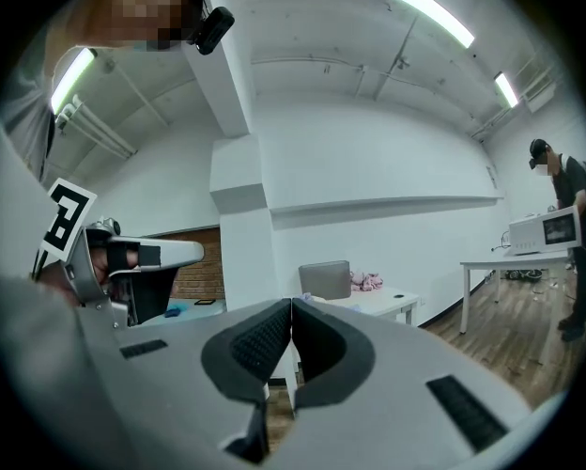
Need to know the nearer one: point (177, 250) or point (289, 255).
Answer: point (177, 250)
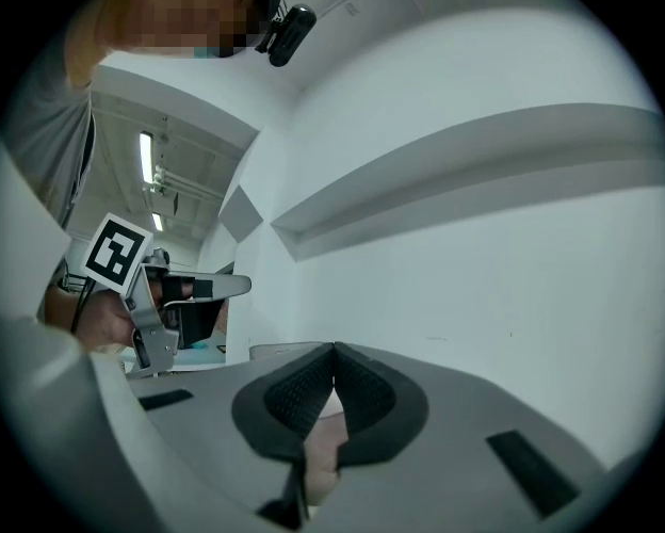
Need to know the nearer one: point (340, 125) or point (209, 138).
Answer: point (340, 125)
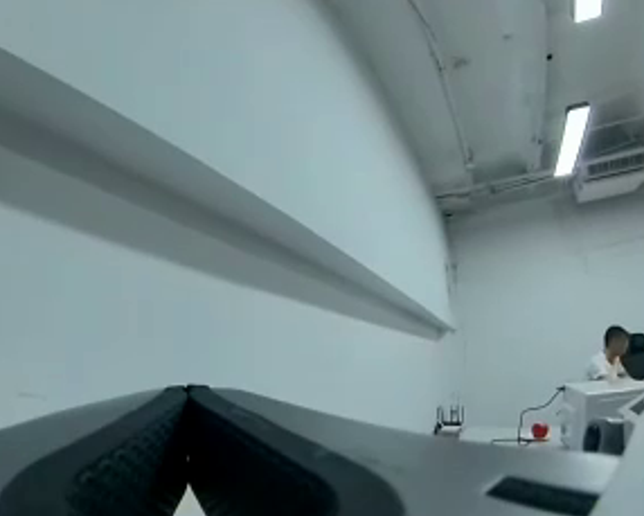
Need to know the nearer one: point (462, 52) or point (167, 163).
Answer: point (167, 163)
